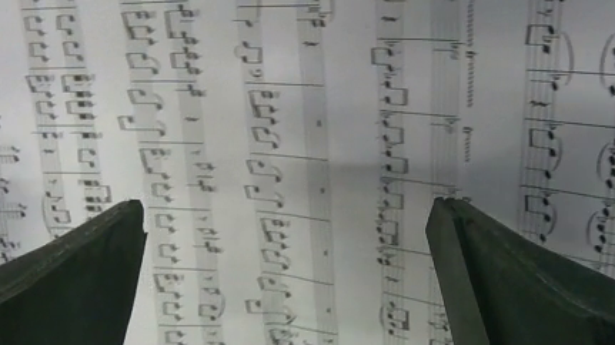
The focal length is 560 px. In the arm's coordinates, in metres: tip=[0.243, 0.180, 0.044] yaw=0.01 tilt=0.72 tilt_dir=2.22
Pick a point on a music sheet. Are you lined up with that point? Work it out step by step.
Music sheet: at (287, 23)
Going straight down, the gripper lands at: (343, 173)
Error right in the image ~ -0.019 m
Error up in the image ~ 0.046 m
Image right, in the arm's axes = (cos(yaw), sin(yaw)) = (cos(0.01), sin(0.01)) = (1.000, 0.010)
Image up, in the arm's axes = (-sin(yaw), cos(yaw)) = (-0.010, 1.000)
Move = error right * image right + error up * image up = -0.019 * (1.000, 0.010) + 0.046 * (-0.010, 1.000) = (-0.019, 0.046) m
Goal = tip + move = (0.243, 0.180) + (-0.019, 0.046) = (0.224, 0.226) m
Length of the move = sqrt((-0.019)**2 + 0.046**2) = 0.050 m
Lined up (within 0.02 m)? 0.050 >= 0.02, so no
